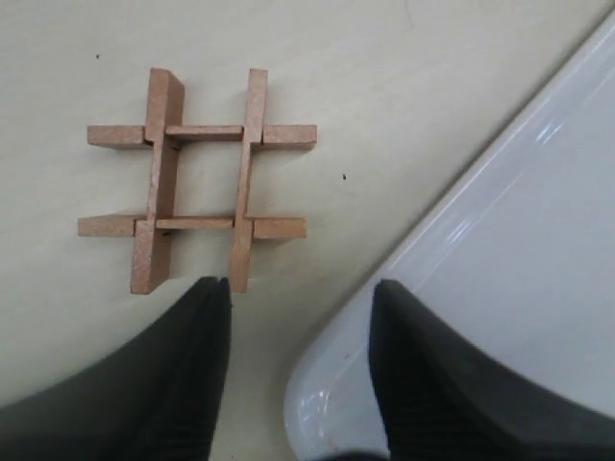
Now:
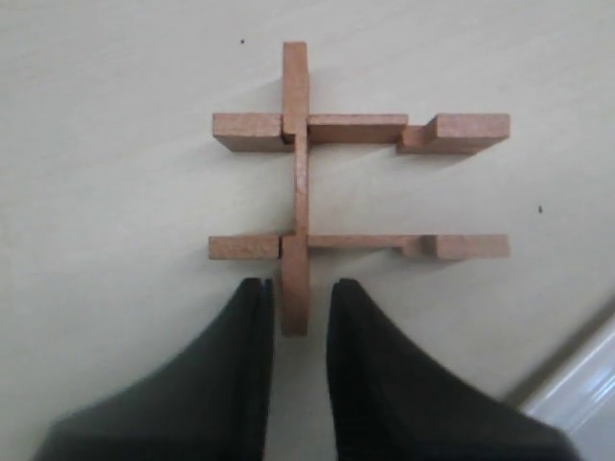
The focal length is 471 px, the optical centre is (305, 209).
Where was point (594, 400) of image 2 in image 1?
hidden
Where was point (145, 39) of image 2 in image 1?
[27, 63]
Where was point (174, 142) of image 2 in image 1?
[60, 149]
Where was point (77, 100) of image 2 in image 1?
out of view
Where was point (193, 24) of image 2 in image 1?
[66, 48]
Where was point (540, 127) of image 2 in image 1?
[349, 120]
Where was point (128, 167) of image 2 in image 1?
[24, 172]
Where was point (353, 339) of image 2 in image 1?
on the gripper
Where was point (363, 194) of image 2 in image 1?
[218, 181]
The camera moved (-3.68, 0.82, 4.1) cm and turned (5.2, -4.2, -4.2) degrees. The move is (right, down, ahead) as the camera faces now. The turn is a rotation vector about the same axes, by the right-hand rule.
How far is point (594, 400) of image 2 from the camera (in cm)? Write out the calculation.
Match in image 1: hidden, so can't triangulate
Depth ≈ 13.0 cm
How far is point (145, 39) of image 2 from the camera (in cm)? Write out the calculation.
Match in image 1: (27, 63)
Lens distortion: small
Without the rotation = (27, 63) rotated by (-5.2, 4.2, 4.2) degrees = (87, 96)
Disparity in x = 87 − 145 = -58 px
Pixels from centre = 87 − 305 = -218 px
Depth = (focal length × move right − pixels from centre × move ahead) ÷ disparity = (471 × (-3.68) − (-218) × 4.1) ÷ (-58) = (-1733.28 − (-893.8)) ÷ (-58) = -839.48 ÷ (-58) = 14.5 cm
